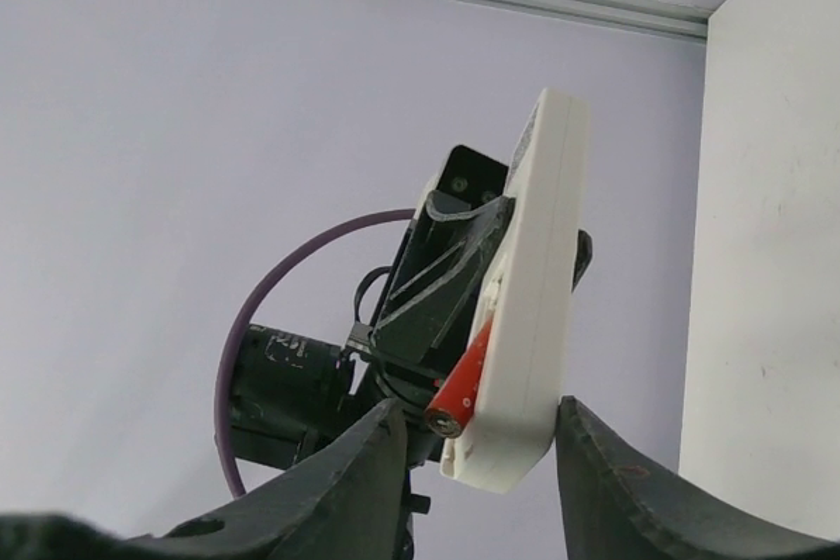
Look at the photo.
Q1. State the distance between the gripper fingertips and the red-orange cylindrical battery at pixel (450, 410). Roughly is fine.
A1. 1 centimeter.

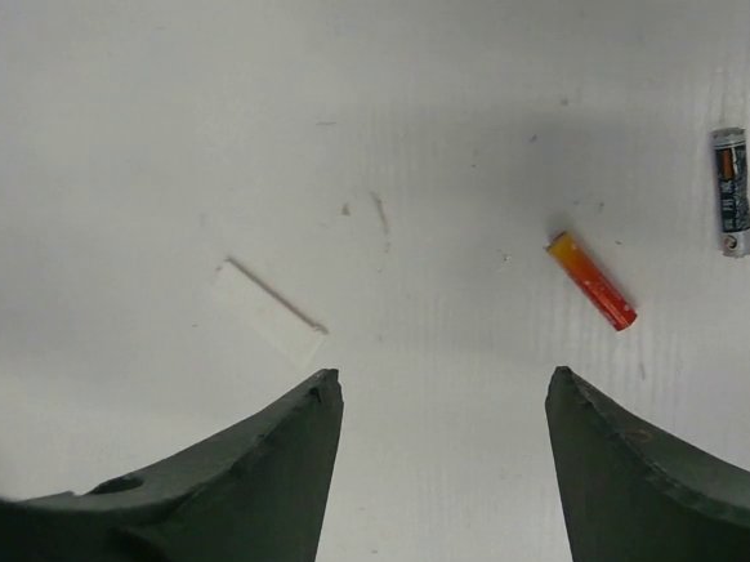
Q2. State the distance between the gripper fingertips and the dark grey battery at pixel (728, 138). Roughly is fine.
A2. 12 centimeters.

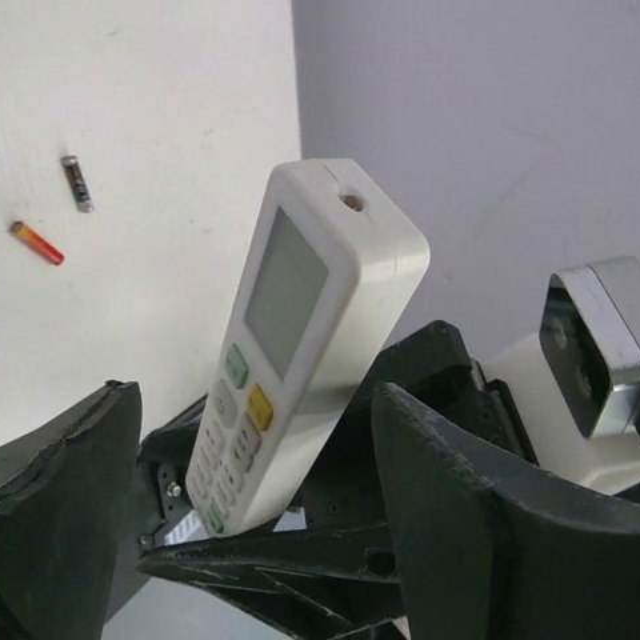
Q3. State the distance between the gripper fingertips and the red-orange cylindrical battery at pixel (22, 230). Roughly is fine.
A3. 31 centimeters.

